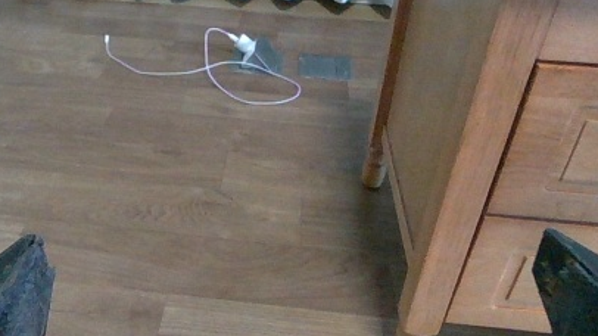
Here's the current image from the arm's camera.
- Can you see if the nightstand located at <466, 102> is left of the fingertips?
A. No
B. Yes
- A
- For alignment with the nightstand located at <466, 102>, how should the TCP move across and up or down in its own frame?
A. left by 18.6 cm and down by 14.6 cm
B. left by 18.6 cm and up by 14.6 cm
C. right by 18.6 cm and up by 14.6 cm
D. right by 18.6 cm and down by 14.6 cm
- D
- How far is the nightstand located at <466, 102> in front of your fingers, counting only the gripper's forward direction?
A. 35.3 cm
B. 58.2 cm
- A
